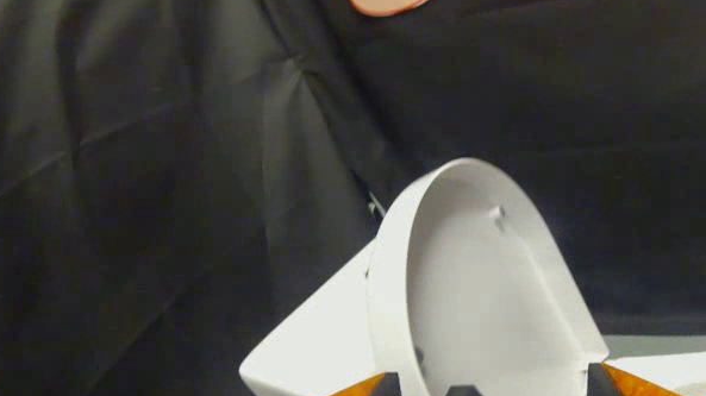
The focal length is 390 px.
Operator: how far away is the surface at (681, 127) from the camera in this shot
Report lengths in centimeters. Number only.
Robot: 65.2
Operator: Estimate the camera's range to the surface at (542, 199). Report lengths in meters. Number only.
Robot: 0.959
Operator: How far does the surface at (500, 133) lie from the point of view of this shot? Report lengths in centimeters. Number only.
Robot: 93.7
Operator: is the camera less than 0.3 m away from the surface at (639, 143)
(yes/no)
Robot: no
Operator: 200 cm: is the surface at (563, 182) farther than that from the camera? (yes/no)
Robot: no
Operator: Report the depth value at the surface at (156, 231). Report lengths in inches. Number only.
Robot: 35.1
